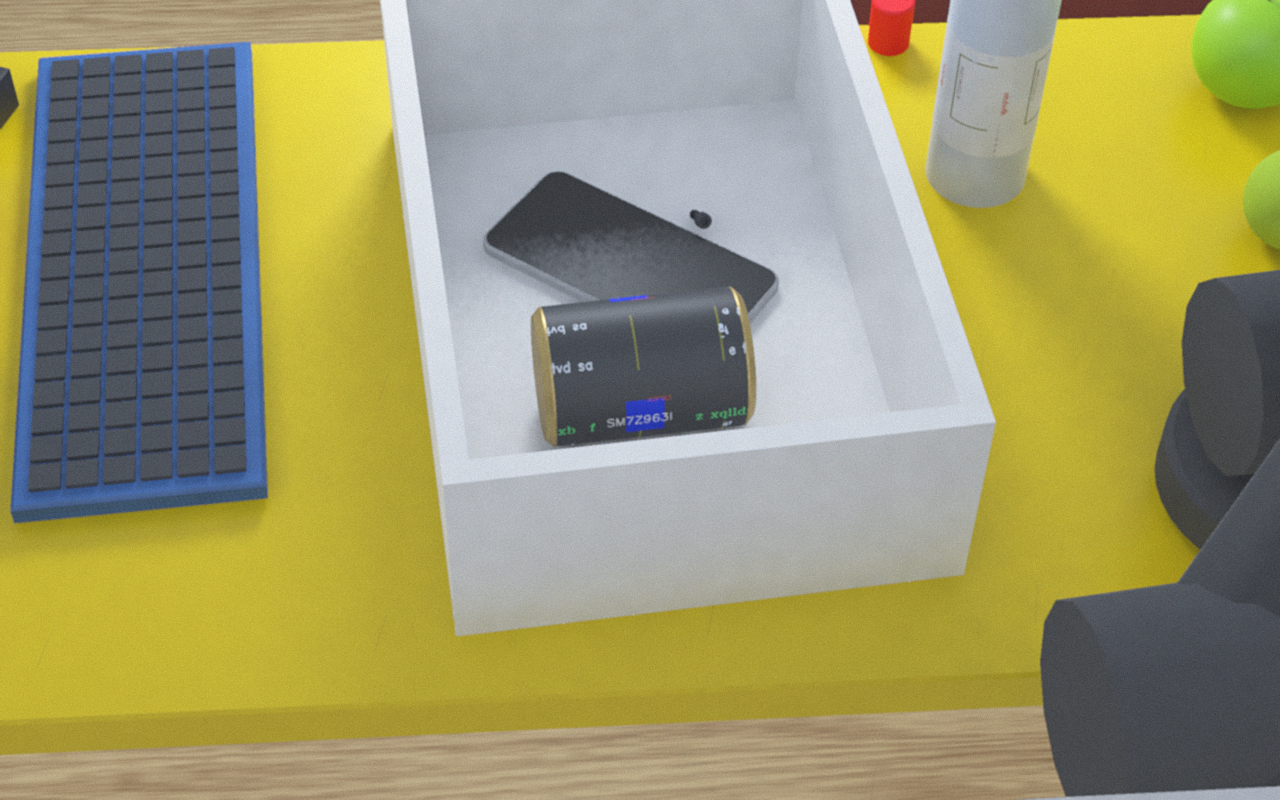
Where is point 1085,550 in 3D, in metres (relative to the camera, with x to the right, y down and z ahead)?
(0.230, 0.078, 1.133)

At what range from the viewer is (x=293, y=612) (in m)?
1.101

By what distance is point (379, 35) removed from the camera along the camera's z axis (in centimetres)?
266.2

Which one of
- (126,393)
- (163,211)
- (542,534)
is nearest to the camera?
(542,534)

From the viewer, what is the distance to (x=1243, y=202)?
126.9cm

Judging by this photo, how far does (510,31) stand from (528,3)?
2.2 cm

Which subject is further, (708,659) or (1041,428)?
(1041,428)

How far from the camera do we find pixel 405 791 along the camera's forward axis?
1.974 m

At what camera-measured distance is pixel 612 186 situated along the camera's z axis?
1.302 m

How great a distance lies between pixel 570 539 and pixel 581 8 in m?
0.372

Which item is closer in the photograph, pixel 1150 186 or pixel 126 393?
pixel 126 393

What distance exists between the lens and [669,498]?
1.036 meters

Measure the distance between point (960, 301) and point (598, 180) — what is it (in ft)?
0.745

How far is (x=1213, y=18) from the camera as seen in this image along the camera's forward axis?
1.326 meters

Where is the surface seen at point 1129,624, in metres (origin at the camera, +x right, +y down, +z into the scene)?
(0.187, 0.086, 0.841)

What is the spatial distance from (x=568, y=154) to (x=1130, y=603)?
568mm

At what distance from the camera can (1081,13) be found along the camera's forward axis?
8.654 feet

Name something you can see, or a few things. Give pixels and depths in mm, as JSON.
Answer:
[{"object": "can", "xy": [643, 366], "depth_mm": 1122}, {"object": "phone", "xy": [615, 248], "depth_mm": 1257}]
